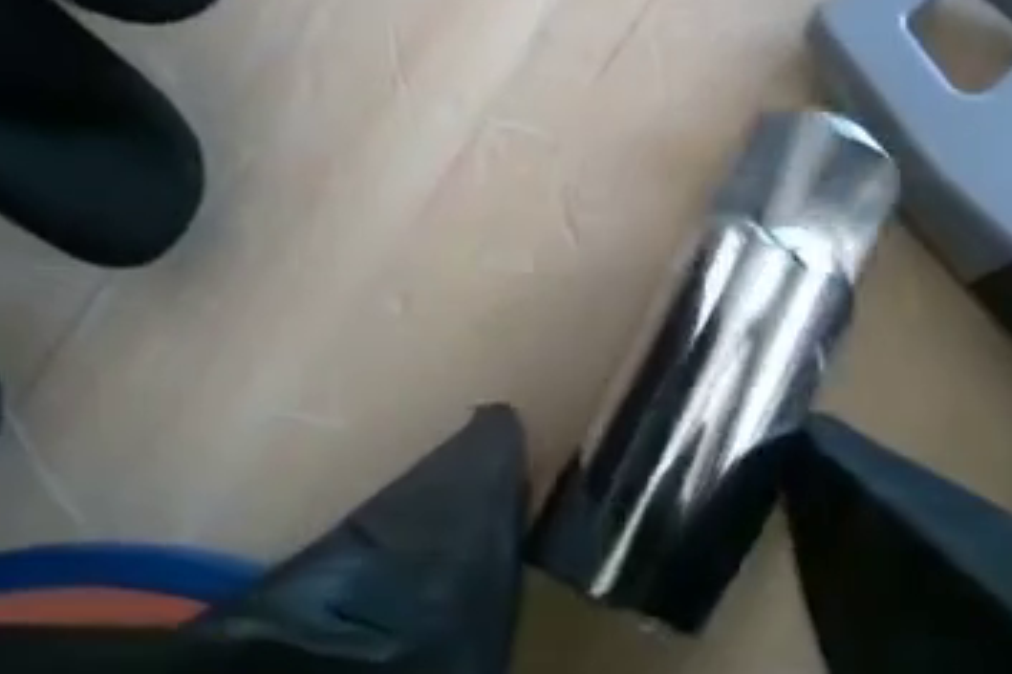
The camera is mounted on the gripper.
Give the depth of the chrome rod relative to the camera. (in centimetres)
Its depth is about 9.5 centimetres.

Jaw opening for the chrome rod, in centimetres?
1.8 centimetres, roughly.

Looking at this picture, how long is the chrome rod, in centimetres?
It's 5.9 centimetres long.

